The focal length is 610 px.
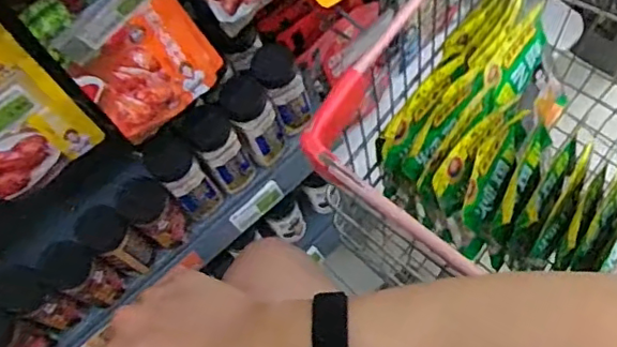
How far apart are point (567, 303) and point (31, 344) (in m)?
0.643

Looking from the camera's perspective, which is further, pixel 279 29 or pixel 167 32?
pixel 279 29

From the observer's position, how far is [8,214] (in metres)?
0.768

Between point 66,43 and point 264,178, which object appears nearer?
point 66,43

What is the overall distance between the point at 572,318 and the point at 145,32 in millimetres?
491

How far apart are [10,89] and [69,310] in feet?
1.065

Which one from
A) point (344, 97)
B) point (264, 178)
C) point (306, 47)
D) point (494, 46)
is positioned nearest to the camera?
point (344, 97)

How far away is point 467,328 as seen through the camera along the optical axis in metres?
0.328

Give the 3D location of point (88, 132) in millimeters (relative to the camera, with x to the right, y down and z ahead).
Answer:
(-235, -43, 694)

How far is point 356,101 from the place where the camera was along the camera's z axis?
1.714 ft

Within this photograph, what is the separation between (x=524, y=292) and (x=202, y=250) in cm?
57.9

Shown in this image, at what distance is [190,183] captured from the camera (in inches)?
29.58

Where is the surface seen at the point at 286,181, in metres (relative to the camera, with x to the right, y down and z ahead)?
(-0.027, 0.012, 0.871)

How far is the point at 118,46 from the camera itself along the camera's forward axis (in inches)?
24.59

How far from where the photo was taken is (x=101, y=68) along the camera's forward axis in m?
0.626

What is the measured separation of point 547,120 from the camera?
0.762 metres

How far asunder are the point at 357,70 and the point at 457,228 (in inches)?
10.72

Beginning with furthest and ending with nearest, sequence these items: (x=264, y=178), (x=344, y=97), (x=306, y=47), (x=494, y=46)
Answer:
(x=306, y=47), (x=264, y=178), (x=494, y=46), (x=344, y=97)

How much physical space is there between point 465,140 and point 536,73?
169mm

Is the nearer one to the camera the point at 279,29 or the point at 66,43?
the point at 66,43

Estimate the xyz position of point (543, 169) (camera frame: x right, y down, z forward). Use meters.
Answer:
(0.252, -0.004, 0.634)

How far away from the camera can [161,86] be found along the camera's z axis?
68.2 cm

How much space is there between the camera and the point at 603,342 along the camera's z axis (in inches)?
11.54
